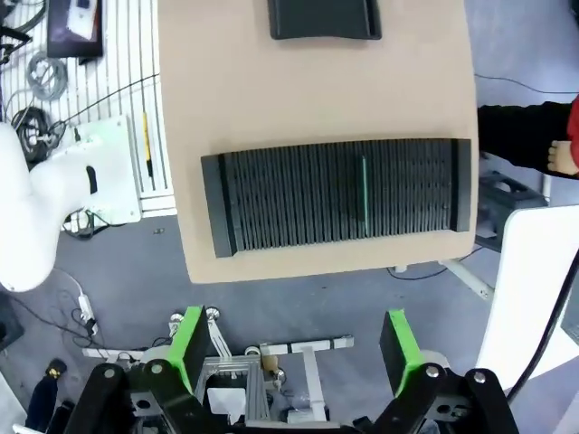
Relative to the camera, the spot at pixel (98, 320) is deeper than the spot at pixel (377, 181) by 42.0 inches.
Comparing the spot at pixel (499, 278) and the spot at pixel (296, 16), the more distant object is the spot at pixel (499, 278).
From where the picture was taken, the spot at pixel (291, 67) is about 20.3 inches away.
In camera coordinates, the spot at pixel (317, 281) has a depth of 63.7 inches.
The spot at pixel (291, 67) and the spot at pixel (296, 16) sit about 3.8 inches from each other.
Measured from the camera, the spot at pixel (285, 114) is 21.2 inches away.
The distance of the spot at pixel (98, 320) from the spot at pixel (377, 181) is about 70.4 inches.
